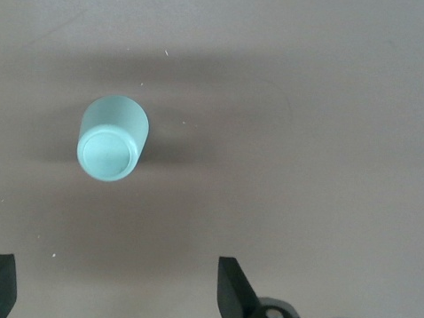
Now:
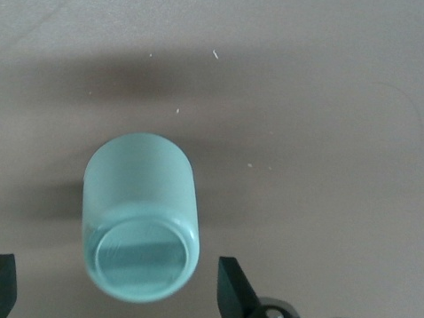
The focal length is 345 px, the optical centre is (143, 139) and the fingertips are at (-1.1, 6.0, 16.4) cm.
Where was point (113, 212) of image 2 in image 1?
[94, 129]
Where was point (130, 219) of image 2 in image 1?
[102, 133]
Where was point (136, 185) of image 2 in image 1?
[109, 117]
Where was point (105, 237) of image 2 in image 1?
[88, 141]
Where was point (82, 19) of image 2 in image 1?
[91, 24]
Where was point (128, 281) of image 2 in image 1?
[99, 167]
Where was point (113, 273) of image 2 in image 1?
[91, 161]
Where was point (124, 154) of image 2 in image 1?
[106, 104]
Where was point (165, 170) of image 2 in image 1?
[127, 113]
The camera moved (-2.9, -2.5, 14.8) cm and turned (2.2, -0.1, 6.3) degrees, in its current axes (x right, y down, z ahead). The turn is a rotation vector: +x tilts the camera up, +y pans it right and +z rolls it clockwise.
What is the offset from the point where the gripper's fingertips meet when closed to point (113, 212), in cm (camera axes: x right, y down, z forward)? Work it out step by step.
Match in image 1: (94, 129)
Lens distortion: small
Without the rotation = (94, 129) rotated by (-2.2, 0.1, -6.3) degrees = (95, 148)
Disparity in y = 148 - 212 = -64 px
Pixels from centre = 148 - 139 = 9 px
Depth = (focal length * move down - pixels from centre * move ahead) / disparity = (345 * (-2.5) - 9 * 14.8) / (-64) = (-862.5 - 133.2) / (-64) = -995.7 / (-64) = 15.6 cm
Right of the camera = (x - centre x) * depth / focal length = (113 - 143) * 15.6 / 345 = -1.4 cm
Down from the camera = (y - centre y) * depth / focal length = (212 - 139) * 15.6 / 345 = 3.3 cm
From the fingertips = (right, down, depth) - fingertips = (-1.4, 3.3, 15.6) - (-1.1, 6.0, 16.4) = (-0.3, -2.7, -0.8) cm
Between the fingers? no
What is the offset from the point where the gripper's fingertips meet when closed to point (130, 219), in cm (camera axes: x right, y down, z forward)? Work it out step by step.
Match in image 1: (102, 133)
Lens distortion: small
Without the rotation = (102, 133) rotated by (-2.2, 0.1, -6.3) degrees = (103, 151)
Disparity in y = 151 - 219 = -68 px
Pixels from centre = 151 - 139 = 12 px
Depth = (focal length * move down - pixels from centre * move ahead) / disparity = (345 * (-2.5) - 12 * 14.8) / (-68) = (-862.5 - 177.6) / (-68) = -1040.1 / (-68) = 15.3 cm
Right of the camera = (x - centre x) * depth / focal length = (130 - 143) * 15.3 / 345 = -0.6 cm
Down from the camera = (y - centre y) * depth / focal length = (219 - 139) * 15.3 / 345 = 3.5 cm
From the fingertips = (right, down, depth) - fingertips = (-0.6, 3.5, 15.3) - (-1.1, 6.0, 16.4) = (0.5, -2.5, -1.1) cm
Between the fingers? no
